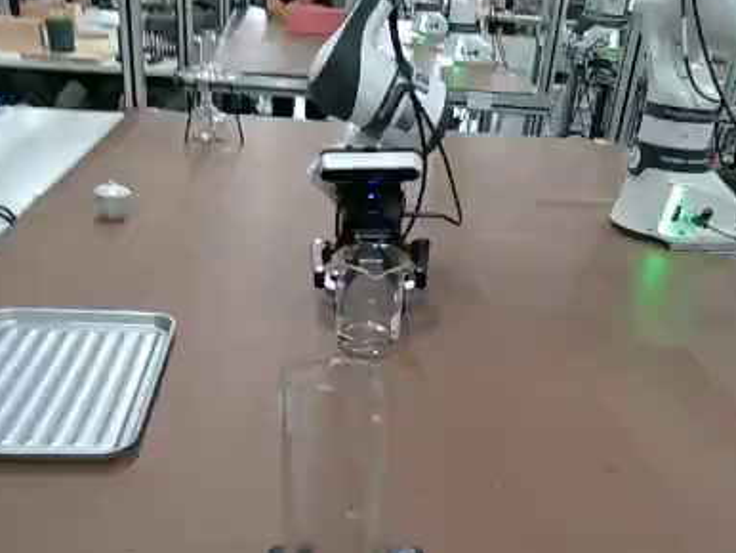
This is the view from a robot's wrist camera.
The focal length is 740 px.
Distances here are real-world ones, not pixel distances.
The segment joining the spot at pixel (10, 418) and the spot at pixel (542, 552) has a length of 45.0 centimetres.
The spot at pixel (408, 92) lies at roughly 91.1 centimetres from the camera.
The spot at pixel (658, 145) is at a depth of 118.0 centimetres.
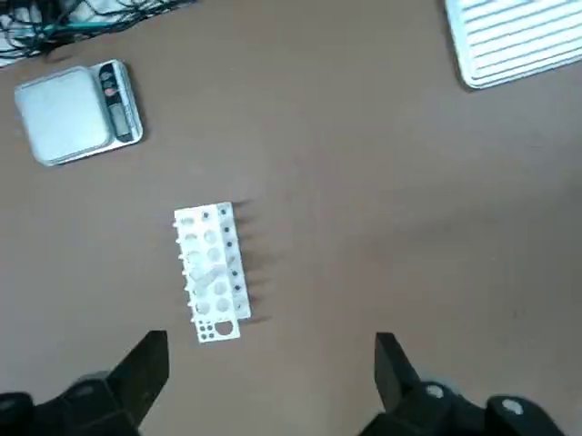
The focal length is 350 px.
The segment joining the spot at pixel (269, 213) and the spot at pixel (79, 163) has a length of 37.5 centimetres.
The spot at pixel (498, 223) lies at roughly 61.7 centimetres from the camera.
The spot at pixel (79, 163) is at a depth of 66.5 centimetres.
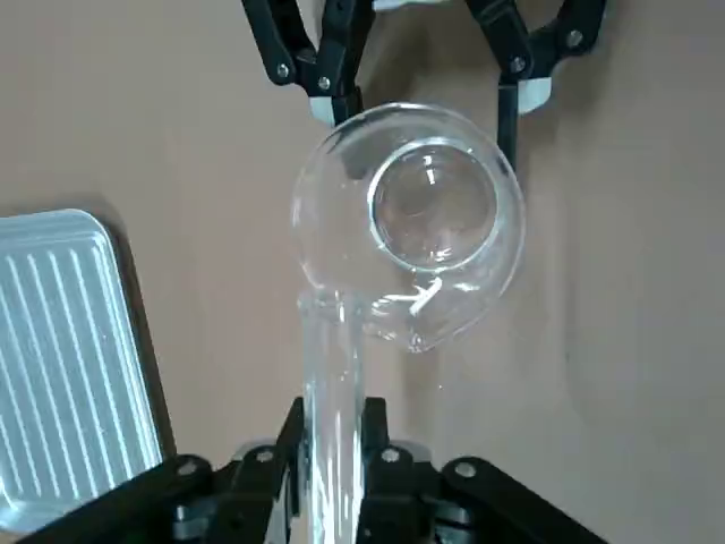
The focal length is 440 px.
The segment joining the spot at pixel (549, 398) and the spot at pixel (359, 266) has a length of 15.6 centimetres.
The spot at pixel (199, 220) lies at roughly 27.2 centimetres from the camera.
The spot at pixel (54, 144) is at a depth of 28.7 centimetres.
